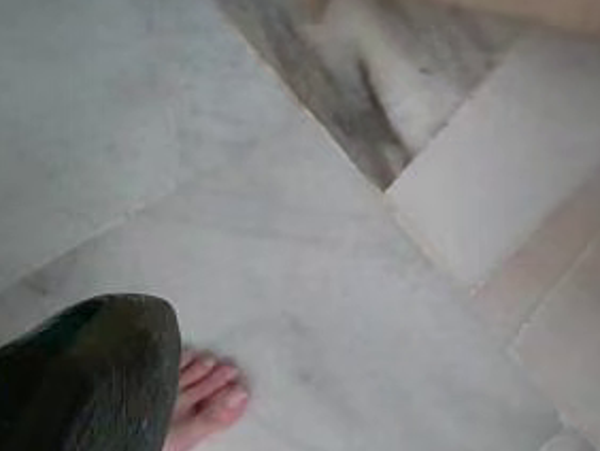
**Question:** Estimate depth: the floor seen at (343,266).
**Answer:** Approximately 68.7 cm.

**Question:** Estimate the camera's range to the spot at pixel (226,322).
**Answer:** The camera is 69.3 cm from the spot at pixel (226,322).

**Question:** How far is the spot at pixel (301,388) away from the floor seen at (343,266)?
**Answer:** Roughly 10.1 cm in a straight line.

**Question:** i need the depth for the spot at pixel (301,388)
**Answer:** Its depth is about 67.3 cm.

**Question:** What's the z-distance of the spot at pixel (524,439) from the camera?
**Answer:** About 64.0 cm from the camera.

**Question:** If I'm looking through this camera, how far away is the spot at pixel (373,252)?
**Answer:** Around 68.6 cm.

